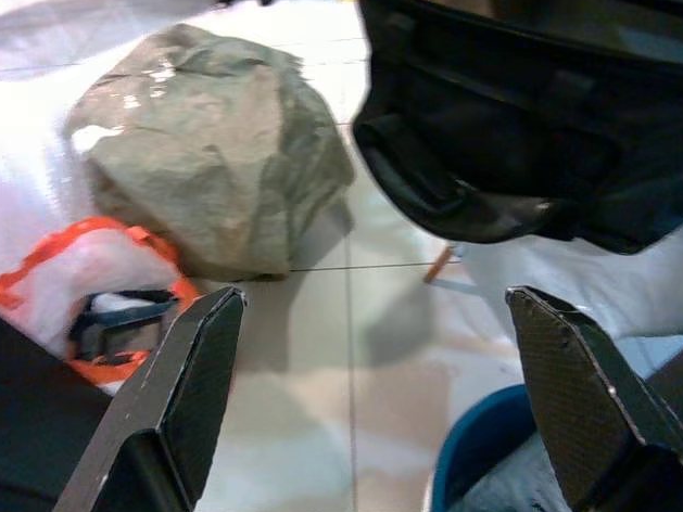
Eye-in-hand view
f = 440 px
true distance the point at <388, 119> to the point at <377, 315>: 49.7 cm
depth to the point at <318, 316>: 95.2 cm
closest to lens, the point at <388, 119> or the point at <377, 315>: the point at <388, 119>
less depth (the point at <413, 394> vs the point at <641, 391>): the point at <641, 391>
